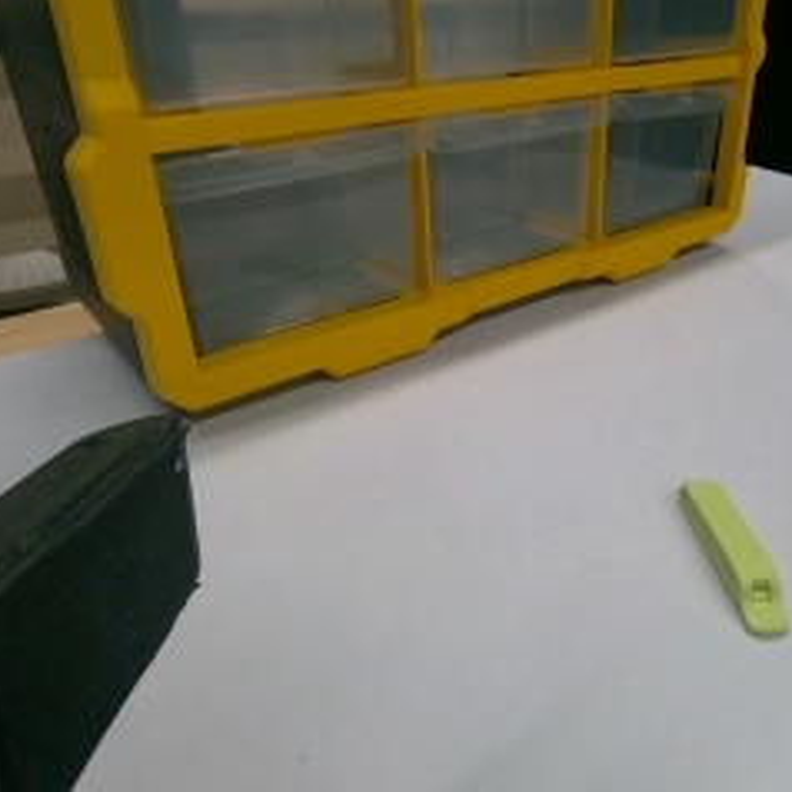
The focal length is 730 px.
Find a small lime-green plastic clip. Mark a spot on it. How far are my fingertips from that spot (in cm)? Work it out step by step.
Where the fingertips would meet: pixel (528, 440), depth ≈ 11.4 cm
Small lime-green plastic clip: pixel (733, 547), depth ≈ 23.6 cm
Ahead = object depth - fingertip depth = 23.6 - 11.4 = 12.2 cm
Right of the fingertips ≈ 7.8 cm
Down from the fingertips ≈ 4.3 cm
Total distance = sqrt(ahead^2 + right^2 + down^2) = sqrt(12.2^2 + 7.8^2 + 4.3^2) = 15.1 cm
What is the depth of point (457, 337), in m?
0.38
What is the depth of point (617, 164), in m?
0.42
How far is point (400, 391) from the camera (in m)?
0.33
